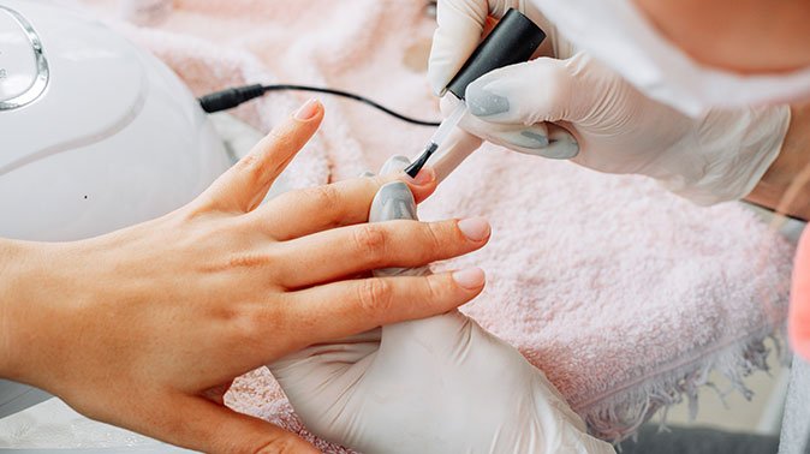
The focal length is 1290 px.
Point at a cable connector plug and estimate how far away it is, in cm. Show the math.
Position in the image: (230, 97)
Endpoints: (200, 105), (263, 88)
Size in pixels = sqrt((263 - 200)**2 + (105 - 88)**2) = 65 px
Physical size ~ 3.0 cm
Distance from the camera = focal length * physical size / size in pixels = 1290 * 3.0 / 65 = 59.5 cm
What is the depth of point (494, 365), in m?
0.451
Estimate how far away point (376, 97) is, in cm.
63.0
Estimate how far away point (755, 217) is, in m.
0.557
